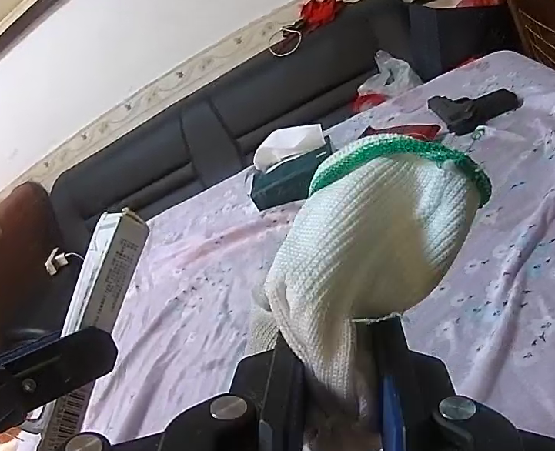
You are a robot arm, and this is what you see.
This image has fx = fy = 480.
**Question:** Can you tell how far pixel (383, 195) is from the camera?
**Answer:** 0.3 feet

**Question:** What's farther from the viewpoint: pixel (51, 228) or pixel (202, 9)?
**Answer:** pixel (51, 228)

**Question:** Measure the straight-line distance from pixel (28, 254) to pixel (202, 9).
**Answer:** 4.4 feet

